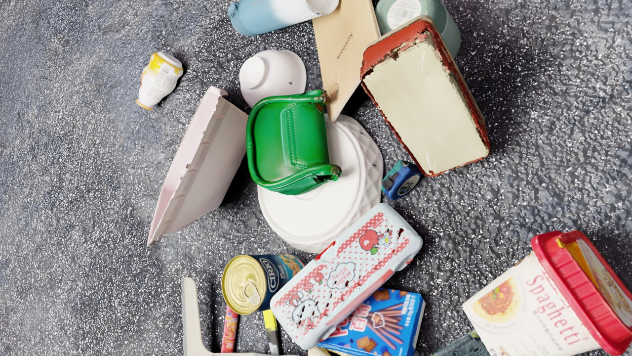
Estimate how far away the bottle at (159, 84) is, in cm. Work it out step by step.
Endpoints: (172, 55), (142, 107)
True span ≈ 11.4 cm
Span in the image = √((172 − 142)² + (107 − 55)²) = 60 px
Focal length ≈ 450 px
Distance = focal length × true span / span in the image = 450 × 11.4 / 60 = 85.5 cm
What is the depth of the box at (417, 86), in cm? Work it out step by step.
Endpoints: (388, 33), (461, 166)
True span ≈ 16.8 cm
Span in the image = √((461 − 388)² + (166 − 33)²) = 152 px
Distance = focal length × true span / span in the image = 450 × 16.8 / 152 = 49.7 cm
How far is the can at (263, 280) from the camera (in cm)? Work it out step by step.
Endpoints: (225, 266), (303, 266)
True span ≈ 10.8 cm
Span in the image = 303 − 225 = 78 px
Distance = focal length × true span / span in the image = 450 × 10.8 / 78 = 62.3 cm
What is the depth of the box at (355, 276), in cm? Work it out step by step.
Endpoints: (284, 329), (405, 219)
True span ≈ 20.3 cm
Span in the image = √((405 − 284)² + (329 − 219)²) = 164 px
Distance = focal length × true span / span in the image = 450 × 20.3 / 164 = 55.7 cm
